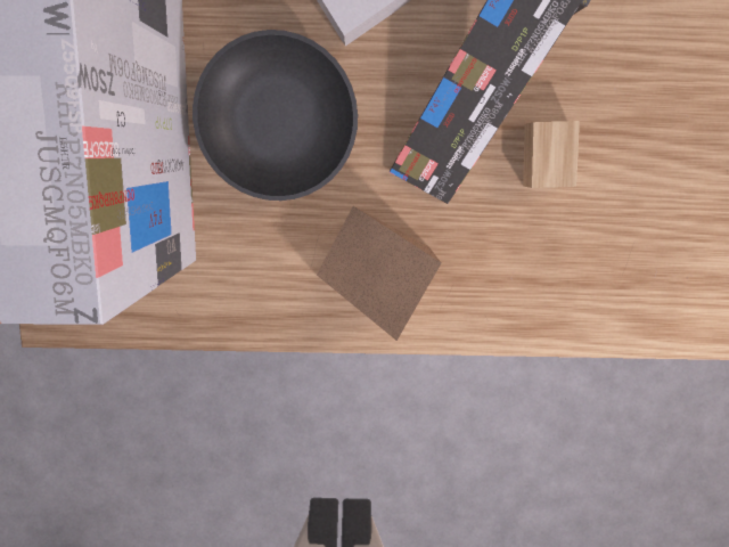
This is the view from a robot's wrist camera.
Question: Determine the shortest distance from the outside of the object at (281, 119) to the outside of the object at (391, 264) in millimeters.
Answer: 31

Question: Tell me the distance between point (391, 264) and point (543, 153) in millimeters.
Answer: 123

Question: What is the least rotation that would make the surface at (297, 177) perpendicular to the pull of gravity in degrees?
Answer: 41

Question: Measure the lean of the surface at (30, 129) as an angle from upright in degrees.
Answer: 90

